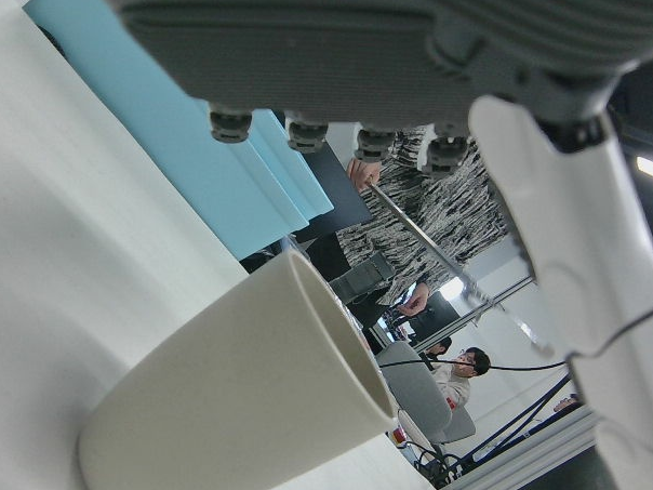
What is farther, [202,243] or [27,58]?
[202,243]

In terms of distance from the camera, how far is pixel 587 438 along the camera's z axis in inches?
30.58

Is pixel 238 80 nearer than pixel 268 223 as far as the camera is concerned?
Yes

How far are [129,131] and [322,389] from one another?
39.2cm

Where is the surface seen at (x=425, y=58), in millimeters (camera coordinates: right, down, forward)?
(15, -29, 78)

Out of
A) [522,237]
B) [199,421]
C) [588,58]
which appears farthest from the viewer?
[199,421]

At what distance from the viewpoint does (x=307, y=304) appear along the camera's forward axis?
0.161 metres

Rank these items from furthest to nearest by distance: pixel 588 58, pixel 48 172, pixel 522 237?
pixel 48 172
pixel 522 237
pixel 588 58

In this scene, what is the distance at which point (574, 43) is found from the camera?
0.061 m

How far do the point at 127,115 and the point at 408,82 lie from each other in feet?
1.434

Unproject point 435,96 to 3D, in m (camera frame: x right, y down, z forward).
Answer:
(0.018, -0.025, 0.085)

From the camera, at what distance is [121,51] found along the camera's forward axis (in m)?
0.437

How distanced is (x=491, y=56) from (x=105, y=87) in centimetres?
45.1

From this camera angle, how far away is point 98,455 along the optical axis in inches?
6.99

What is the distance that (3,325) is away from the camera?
0.191 metres

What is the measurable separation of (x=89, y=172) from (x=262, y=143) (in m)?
0.191

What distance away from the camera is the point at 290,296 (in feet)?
0.540

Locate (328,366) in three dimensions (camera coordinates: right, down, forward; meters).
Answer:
(0.001, 0.038, 0.156)

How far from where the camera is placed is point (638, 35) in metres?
0.060

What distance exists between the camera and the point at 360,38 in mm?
75

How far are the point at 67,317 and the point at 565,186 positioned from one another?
222 mm

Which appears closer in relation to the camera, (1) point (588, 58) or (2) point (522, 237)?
(1) point (588, 58)

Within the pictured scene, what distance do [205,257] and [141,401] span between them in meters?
0.288
